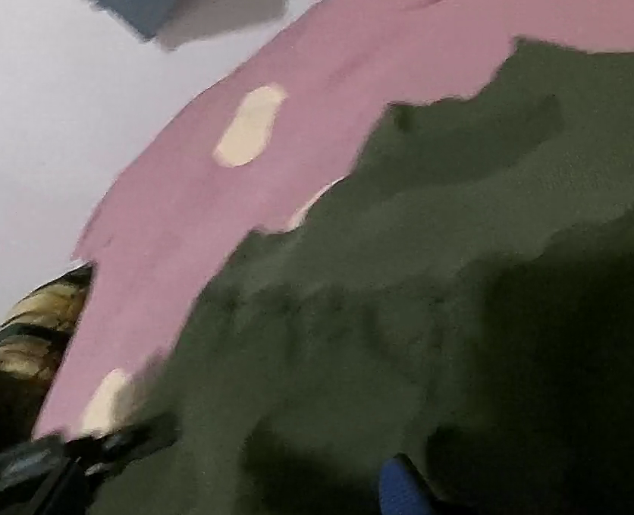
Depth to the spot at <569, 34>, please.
about 8.5 inches
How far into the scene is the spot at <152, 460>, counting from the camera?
about 9.5 inches
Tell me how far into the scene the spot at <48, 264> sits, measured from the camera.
about 41.0 inches
